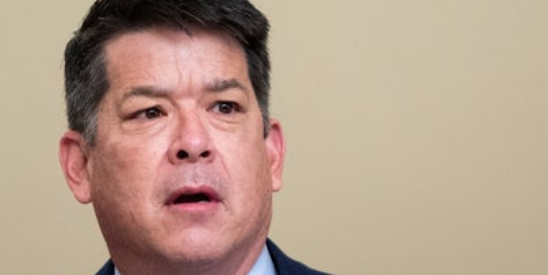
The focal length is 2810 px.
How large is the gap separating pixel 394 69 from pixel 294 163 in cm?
36

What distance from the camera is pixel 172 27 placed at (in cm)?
542

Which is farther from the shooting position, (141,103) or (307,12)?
(307,12)

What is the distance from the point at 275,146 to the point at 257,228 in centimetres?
46

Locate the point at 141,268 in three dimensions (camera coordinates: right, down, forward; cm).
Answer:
(-26, 25, 542)

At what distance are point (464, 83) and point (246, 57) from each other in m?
1.96

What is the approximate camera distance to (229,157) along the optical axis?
17.3 ft

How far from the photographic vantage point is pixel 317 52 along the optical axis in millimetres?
7538

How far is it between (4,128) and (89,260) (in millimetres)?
430

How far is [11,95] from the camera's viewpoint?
7669 millimetres

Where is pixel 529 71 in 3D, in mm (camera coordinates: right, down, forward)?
(676, -175, 7445)

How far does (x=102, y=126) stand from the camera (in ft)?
18.2

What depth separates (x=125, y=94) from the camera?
17.8 ft

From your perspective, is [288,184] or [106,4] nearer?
[106,4]

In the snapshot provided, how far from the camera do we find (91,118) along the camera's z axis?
5616 mm

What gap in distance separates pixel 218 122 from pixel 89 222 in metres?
2.38

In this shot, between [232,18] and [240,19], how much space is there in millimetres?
20

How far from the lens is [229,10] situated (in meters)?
5.46

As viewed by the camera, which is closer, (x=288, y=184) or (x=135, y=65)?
(x=135, y=65)

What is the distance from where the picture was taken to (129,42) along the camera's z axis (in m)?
5.50

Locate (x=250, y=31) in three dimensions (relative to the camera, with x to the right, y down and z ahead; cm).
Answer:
(-5, -21, 552)
